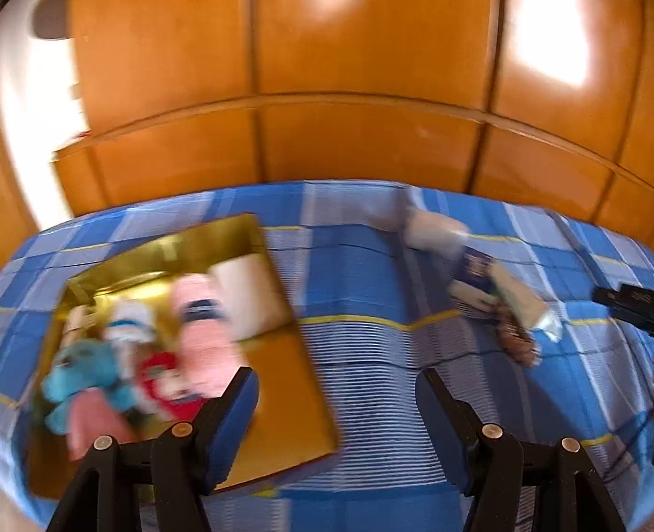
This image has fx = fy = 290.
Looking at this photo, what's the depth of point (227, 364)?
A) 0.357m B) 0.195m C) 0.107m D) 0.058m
B) 0.195m
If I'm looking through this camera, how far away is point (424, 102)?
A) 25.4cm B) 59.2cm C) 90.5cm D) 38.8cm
D) 38.8cm
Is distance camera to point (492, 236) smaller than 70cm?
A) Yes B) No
A) Yes
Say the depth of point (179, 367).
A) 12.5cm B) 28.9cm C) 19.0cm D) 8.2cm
C) 19.0cm
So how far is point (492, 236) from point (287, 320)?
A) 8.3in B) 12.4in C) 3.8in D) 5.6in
B) 12.4in
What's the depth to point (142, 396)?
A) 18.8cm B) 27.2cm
A) 18.8cm
